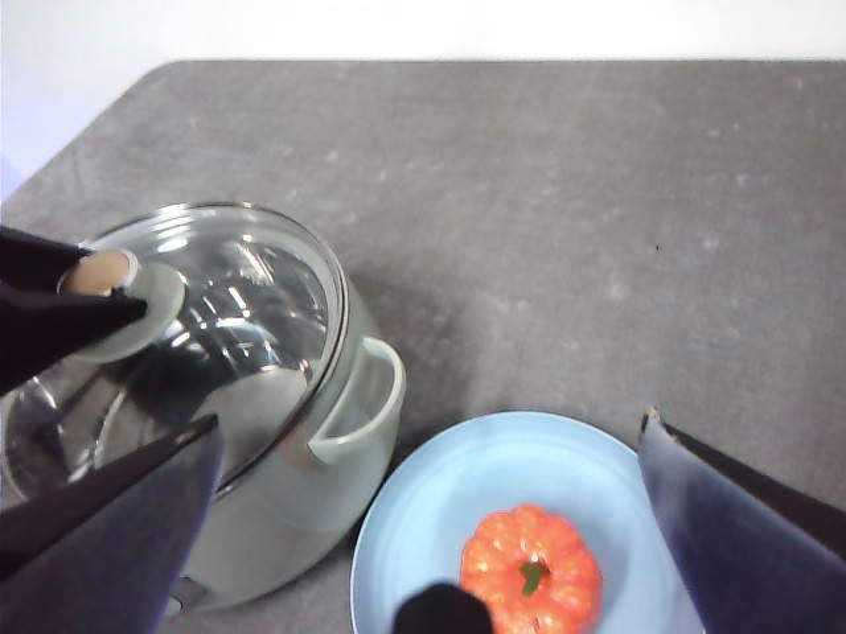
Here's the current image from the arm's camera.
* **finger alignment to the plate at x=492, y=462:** 0.040 m to the right / 0.165 m down
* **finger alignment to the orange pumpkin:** 0.048 m to the right / 0.157 m down
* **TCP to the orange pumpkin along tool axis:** 0.125 m
